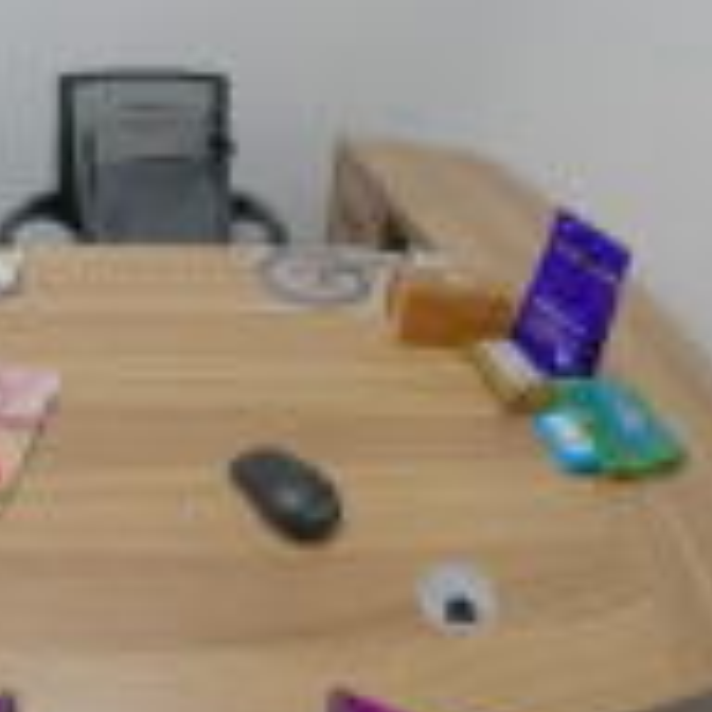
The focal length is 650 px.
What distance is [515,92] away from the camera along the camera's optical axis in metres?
1.632

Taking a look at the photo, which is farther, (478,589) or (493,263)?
(493,263)

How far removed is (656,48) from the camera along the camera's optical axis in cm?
105.5

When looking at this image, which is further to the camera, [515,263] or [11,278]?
[515,263]

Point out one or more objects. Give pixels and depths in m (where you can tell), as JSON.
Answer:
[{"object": "small dark computer mouse", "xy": [285, 493], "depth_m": 0.512}, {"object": "black mesh office chair", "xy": [144, 166]}, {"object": "upright purple box", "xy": [582, 285], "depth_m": 0.770}, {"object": "small grey square cable port", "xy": [463, 597]}]

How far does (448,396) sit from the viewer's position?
0.729m

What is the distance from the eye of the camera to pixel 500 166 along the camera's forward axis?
1.702 metres

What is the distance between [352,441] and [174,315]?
28.4cm

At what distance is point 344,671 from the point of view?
418mm

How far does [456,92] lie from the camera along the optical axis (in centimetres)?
197.2

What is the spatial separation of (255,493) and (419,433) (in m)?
0.204

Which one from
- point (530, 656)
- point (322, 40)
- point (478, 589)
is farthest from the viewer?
point (322, 40)

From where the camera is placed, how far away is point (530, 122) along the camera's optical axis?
5.177 ft

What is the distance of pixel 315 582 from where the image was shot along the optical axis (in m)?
0.479

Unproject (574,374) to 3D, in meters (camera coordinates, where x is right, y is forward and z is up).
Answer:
(0.282, 0.796, -0.014)

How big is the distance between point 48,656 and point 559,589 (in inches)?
16.58

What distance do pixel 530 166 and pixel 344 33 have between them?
691 mm

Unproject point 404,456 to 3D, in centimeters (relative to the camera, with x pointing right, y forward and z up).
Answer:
(4.9, 62.8, -9.5)
